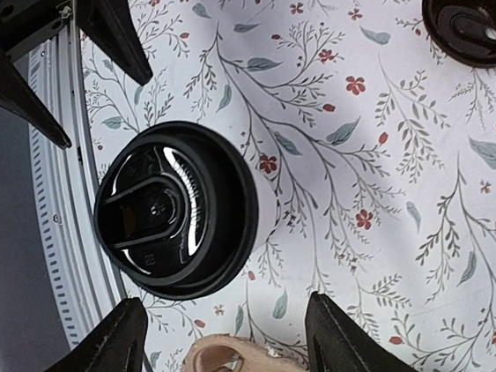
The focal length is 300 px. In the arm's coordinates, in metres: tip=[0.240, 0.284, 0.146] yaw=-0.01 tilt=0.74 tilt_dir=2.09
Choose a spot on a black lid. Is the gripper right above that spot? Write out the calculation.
Black lid: at (176, 204)
Spot straight below the gripper: (298, 254)
Gap right in the picture ≈ -0.029 m
Gap up in the picture ≈ 0.039 m
Picture right, in the arm's axes = (cos(yaw), sin(yaw)) = (cos(-0.01), sin(-0.01)) = (1.000, -0.010)
Picture up, in the arm's axes = (-sin(yaw), cos(yaw)) = (0.010, 1.000)
Move = gap right · picture right + gap up · picture up = -0.029 · (1.000, -0.010) + 0.039 · (0.010, 1.000) = (-0.029, 0.039) m
New position = tip + move = (0.240, 0.284) + (-0.029, 0.039) = (0.211, 0.323) m
Length of the move = √((-0.029)² + 0.039²) = 0.049 m
Lined up (within 0.02 m)? 0.049 ≥ 0.02, so no
